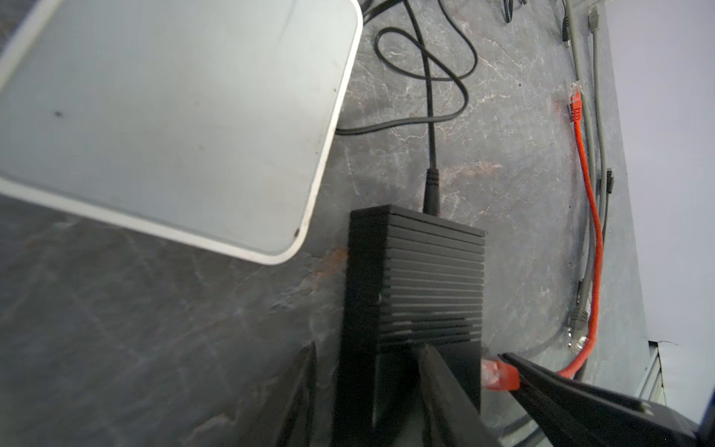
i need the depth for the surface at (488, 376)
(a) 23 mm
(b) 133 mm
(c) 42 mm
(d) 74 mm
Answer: (b)
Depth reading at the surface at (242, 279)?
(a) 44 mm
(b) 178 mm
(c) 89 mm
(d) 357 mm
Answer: (c)
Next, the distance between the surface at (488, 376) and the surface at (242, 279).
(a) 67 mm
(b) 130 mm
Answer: (b)
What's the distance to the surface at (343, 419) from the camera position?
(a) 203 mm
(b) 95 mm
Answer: (b)
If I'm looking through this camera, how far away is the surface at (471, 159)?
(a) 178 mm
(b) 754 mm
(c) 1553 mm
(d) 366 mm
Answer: (a)
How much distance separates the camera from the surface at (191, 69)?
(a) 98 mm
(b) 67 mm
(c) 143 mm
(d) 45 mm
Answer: (b)
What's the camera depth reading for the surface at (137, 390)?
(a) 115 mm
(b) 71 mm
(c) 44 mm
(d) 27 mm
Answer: (b)
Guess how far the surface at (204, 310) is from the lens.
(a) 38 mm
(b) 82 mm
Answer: (b)
